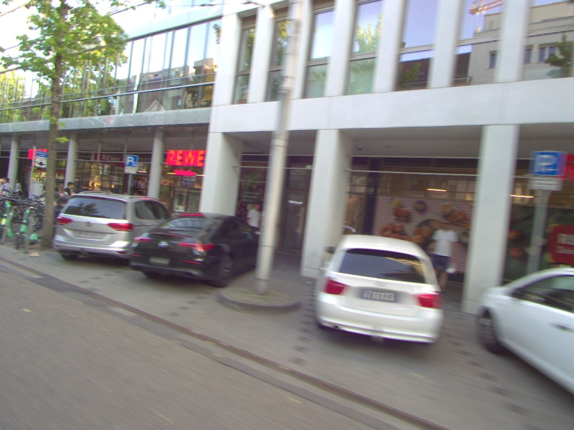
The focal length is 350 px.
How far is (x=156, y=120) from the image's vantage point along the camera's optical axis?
526 inches

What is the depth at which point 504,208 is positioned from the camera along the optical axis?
22.6ft

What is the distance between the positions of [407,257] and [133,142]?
594 inches

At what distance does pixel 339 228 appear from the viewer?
9666 mm

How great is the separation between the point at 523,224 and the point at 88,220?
11183 mm

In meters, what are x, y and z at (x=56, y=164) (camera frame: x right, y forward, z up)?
(-6.28, 10.03, 1.31)

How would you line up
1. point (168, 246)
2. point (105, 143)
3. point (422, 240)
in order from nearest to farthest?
1. point (168, 246)
2. point (422, 240)
3. point (105, 143)

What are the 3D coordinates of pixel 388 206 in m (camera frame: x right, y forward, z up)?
(3.47, 11.95, 0.27)

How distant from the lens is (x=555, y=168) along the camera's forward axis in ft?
20.0

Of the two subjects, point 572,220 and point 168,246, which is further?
point 572,220

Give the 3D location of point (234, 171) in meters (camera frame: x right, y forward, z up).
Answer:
(-1.74, 11.97, 1.41)

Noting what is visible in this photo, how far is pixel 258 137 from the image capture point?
1118 cm

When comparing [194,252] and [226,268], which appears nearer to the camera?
[194,252]

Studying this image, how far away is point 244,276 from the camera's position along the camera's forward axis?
343 inches

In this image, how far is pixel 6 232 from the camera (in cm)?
964

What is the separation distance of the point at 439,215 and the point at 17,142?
23.1 meters

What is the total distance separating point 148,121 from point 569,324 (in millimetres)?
13691

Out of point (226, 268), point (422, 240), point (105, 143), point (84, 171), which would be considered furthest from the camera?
point (84, 171)

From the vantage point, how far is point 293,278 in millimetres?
9046

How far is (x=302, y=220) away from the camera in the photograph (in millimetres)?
13686

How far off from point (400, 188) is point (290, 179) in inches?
179

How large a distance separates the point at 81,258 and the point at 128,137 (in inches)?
319

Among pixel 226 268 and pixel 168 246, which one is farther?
pixel 226 268
